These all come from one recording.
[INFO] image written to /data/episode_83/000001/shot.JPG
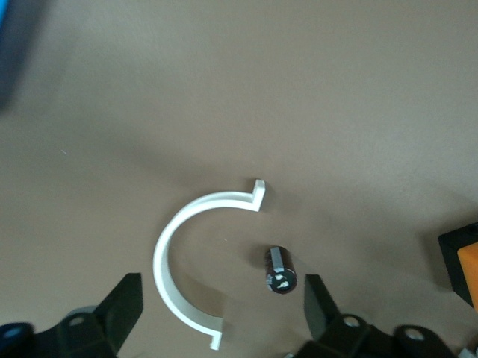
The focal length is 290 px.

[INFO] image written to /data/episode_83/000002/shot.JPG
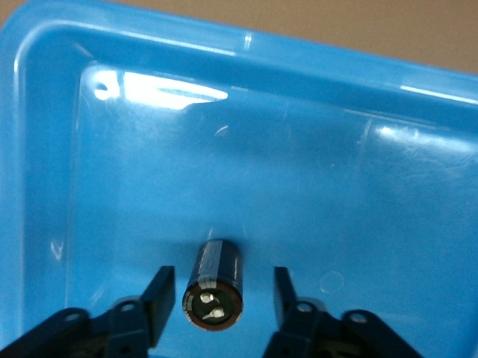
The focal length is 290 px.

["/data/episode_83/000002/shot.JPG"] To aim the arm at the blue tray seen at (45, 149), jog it 4 in left and 3 in up.
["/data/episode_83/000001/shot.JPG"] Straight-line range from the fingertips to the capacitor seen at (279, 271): 5 in.
